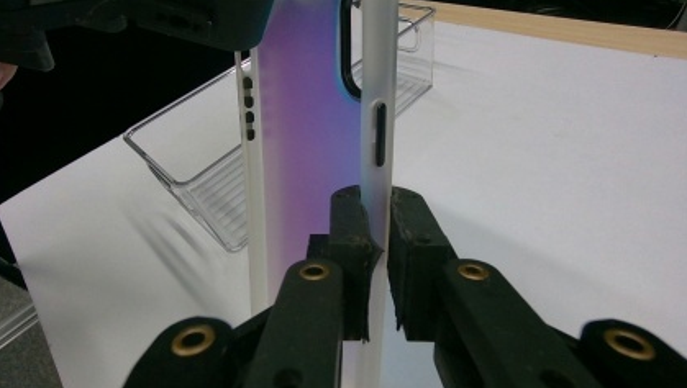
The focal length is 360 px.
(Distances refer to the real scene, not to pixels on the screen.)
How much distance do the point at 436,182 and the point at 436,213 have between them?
0.030m

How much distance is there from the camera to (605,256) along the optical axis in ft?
0.663

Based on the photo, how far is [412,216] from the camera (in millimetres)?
90

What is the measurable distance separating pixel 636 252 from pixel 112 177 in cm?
42.2

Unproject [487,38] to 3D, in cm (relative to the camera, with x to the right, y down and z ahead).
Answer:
(16.0, -17.3, 39.3)

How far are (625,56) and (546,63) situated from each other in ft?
0.212

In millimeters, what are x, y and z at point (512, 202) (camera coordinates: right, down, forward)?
(114, 6, 240)

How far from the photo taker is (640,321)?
17.6 centimetres

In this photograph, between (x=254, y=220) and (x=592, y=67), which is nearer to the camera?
(x=254, y=220)

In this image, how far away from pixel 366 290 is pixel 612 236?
20.1 centimetres

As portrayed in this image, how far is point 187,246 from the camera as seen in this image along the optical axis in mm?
269

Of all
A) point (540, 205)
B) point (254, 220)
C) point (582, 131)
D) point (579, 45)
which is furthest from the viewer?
point (579, 45)

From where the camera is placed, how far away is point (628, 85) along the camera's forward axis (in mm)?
296

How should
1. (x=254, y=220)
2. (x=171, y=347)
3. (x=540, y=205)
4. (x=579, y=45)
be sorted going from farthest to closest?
(x=579, y=45) > (x=540, y=205) > (x=254, y=220) > (x=171, y=347)

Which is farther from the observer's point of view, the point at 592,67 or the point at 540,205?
the point at 592,67

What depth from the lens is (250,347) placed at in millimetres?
64

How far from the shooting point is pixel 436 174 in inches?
10.63

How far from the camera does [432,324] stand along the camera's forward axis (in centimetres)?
7.9

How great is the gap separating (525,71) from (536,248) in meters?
0.204

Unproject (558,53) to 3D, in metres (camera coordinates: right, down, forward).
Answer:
(0.212, -0.139, 0.349)

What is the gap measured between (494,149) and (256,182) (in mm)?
194

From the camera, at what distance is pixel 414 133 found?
307mm

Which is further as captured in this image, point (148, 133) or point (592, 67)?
point (592, 67)
